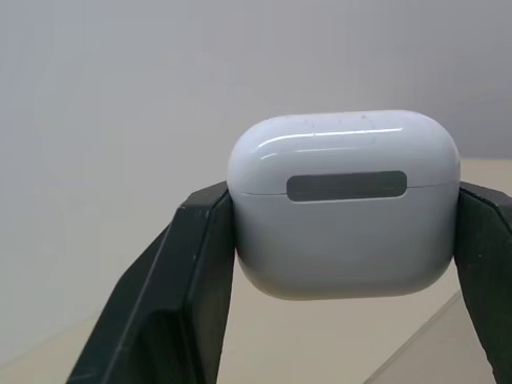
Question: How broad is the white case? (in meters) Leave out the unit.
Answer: 0.047

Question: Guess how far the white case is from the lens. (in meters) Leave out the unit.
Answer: 0.085

